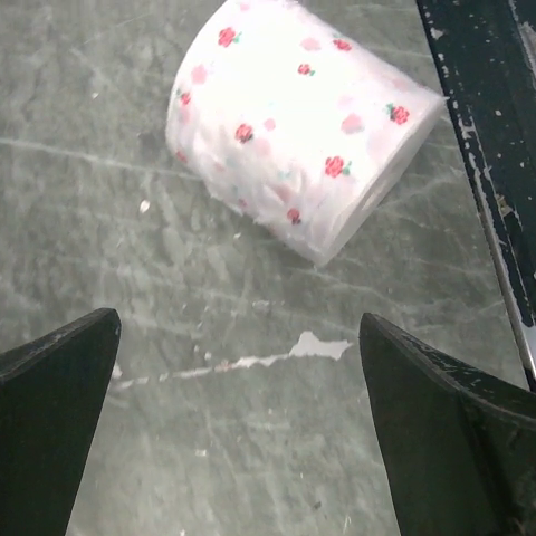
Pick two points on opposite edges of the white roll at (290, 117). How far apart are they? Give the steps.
True size: about 10.6 cm
Edges: (231, 207), (345, 36)
Size in pixels = sqrt((345 - 231)^2 + (207 - 36)^2) = 206 px
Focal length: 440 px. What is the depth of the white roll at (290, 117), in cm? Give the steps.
Distance = focal length * true size / size in pixels = 440 * 10.6 / 206 = 22.6 cm
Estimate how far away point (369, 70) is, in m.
0.203
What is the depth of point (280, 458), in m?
0.265
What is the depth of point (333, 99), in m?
0.201
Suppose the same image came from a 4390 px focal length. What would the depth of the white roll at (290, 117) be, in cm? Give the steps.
Distance = focal length * true size / size in pixels = 4390 * 10.6 / 206 = 225.9 cm
